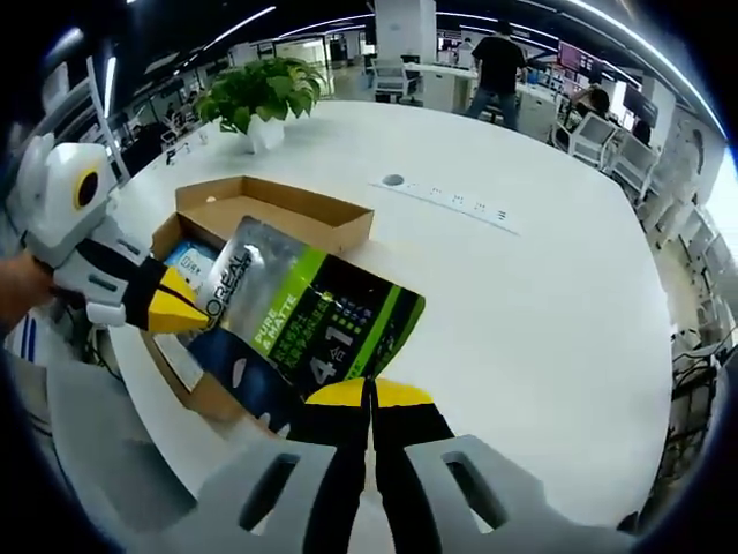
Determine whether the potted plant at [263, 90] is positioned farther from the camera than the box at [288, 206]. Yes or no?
Yes.
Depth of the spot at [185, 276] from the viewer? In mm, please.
Approximately 284 mm.
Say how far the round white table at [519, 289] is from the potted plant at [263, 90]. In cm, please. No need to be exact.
Approximately 70 cm.
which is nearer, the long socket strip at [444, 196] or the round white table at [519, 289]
The round white table.
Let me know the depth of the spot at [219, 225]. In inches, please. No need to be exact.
Approximately 11 in.
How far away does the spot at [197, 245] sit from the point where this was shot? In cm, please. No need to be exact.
Approximately 32 cm.
